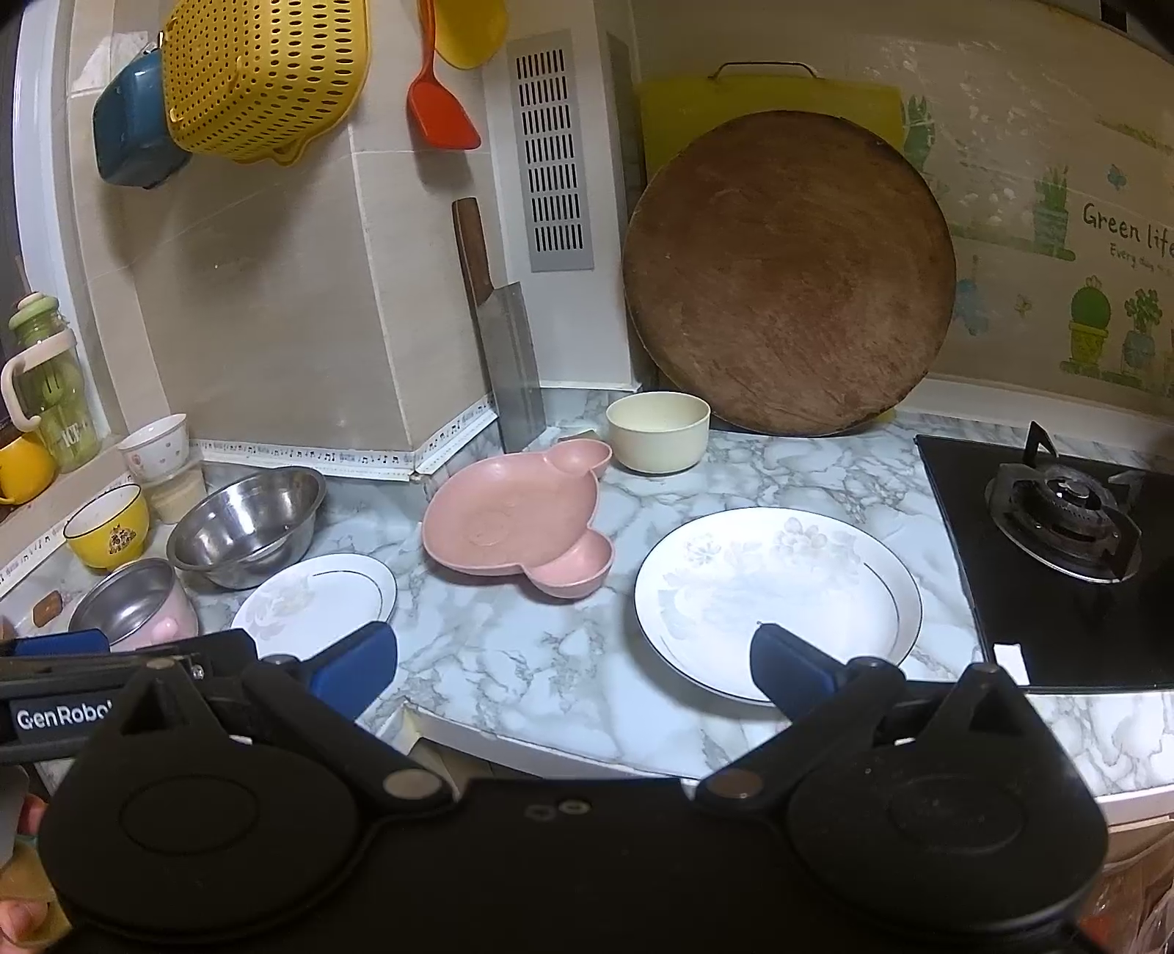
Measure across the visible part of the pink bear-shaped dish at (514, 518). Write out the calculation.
True size ≈ 14.8 cm
Edges: (423, 523), (591, 518)
Size in the image = sqrt((591 - 423)^2 + (523 - 518)^2) = 168 px
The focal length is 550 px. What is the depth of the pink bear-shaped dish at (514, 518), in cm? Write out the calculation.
Distance from the camera = focal length * true size / size in the image = 550 * 14.8 / 168 = 48.5 cm
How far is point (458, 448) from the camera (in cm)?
53.4
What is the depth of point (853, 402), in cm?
55.8
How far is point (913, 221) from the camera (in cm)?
42.6
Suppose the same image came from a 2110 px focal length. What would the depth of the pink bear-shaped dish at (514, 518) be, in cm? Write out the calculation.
Distance from the camera = focal length * true size / size in the image = 2110 * 14.8 / 168 = 185.9 cm
